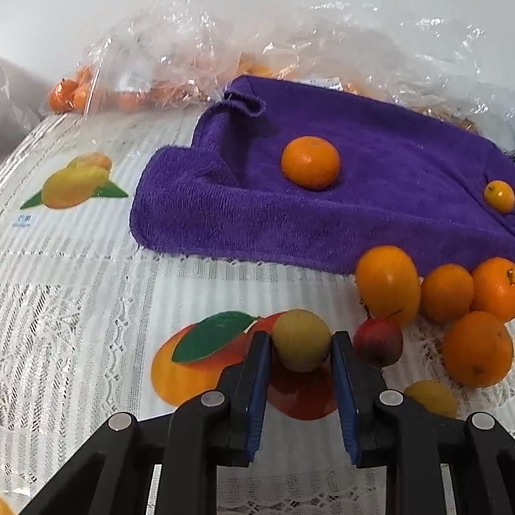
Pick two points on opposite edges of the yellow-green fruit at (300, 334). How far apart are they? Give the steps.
Actual size ≈ 2.5 cm
Edges: (292, 309), (312, 370)
Apparent size = √((312 - 292)² + (370 - 309)²) = 64 px
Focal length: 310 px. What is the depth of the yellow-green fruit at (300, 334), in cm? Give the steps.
Distance = focal length · actual size / apparent size = 310 · 2.5 / 64 = 12.1 cm
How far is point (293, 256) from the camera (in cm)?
16.1
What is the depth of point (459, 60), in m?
0.301
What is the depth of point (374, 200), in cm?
21.7
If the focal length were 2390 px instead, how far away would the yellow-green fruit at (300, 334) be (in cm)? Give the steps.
Distance = focal length · actual size / apparent size = 2390 · 2.5 / 64 = 93.4 cm
